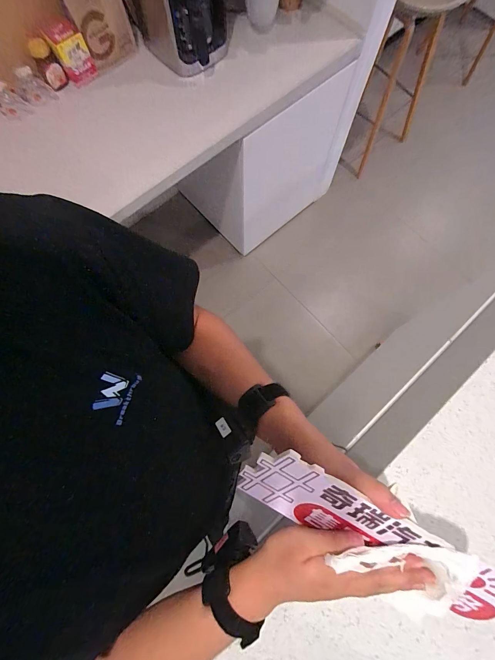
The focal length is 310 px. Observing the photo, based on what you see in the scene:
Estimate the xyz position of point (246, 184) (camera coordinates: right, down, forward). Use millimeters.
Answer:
(-3, -710, 1505)

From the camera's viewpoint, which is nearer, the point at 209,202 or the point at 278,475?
the point at 278,475

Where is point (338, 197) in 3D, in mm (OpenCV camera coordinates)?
(617, -894, 2084)

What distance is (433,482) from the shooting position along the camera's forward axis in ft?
1.46

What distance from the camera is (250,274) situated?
1781 millimetres

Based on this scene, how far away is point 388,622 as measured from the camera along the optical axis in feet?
1.31

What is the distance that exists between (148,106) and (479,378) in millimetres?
1194

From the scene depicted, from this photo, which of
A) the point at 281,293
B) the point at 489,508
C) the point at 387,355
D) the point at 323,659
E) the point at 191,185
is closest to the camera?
the point at 323,659

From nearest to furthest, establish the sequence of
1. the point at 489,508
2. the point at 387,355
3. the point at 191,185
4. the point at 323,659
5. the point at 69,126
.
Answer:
the point at 323,659 < the point at 489,508 < the point at 69,126 < the point at 191,185 < the point at 387,355

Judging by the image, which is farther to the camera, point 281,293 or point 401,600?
point 281,293

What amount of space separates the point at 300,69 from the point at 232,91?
0.26 m

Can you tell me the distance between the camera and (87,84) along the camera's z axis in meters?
0.96

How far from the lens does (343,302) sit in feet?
5.85

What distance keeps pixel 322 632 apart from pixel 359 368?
1.30 meters

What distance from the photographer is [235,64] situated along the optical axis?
1024 millimetres

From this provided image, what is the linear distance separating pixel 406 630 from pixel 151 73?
4.690ft

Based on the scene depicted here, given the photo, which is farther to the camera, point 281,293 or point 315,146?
point 281,293

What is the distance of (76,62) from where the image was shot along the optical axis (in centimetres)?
90.7

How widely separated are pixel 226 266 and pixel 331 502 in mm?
1611

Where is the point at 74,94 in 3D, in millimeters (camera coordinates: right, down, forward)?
(-542, -735, 965)

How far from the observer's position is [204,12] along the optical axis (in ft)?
2.86

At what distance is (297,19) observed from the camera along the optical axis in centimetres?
109.7

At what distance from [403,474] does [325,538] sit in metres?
0.21
